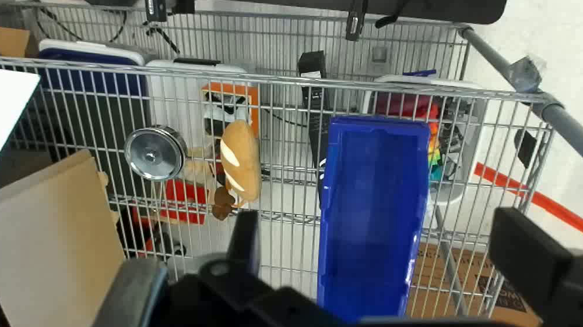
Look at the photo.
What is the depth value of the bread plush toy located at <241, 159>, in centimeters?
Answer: Approximately 65.5 centimeters.
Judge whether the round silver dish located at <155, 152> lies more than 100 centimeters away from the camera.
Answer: no
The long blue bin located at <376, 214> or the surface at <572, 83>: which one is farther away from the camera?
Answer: Farther: the surface at <572, 83>
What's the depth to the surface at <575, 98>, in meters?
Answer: 1.270 meters.
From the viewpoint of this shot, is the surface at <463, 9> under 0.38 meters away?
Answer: no
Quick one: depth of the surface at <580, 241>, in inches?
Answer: It's roughly 57.5 inches from the lens.
